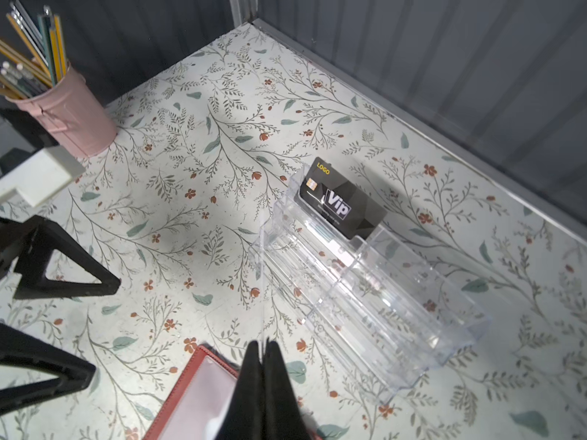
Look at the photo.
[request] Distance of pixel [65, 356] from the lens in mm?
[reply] 126
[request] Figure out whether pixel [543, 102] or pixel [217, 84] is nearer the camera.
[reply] pixel [543, 102]
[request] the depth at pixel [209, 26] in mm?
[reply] 548
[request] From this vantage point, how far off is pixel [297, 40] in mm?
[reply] 531
